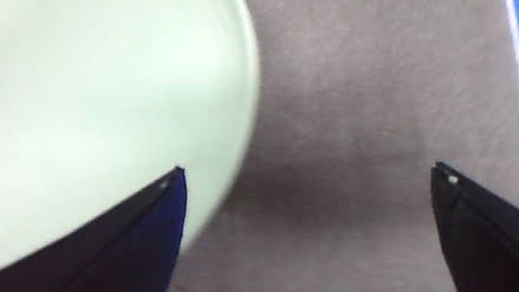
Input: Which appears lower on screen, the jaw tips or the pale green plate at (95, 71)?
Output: The jaw tips
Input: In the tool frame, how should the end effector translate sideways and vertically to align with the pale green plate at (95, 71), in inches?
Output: 4.4 in left and 0.9 in down
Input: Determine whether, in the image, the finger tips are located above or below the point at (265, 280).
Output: Above
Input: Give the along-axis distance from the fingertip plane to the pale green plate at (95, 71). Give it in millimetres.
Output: Around 147 mm
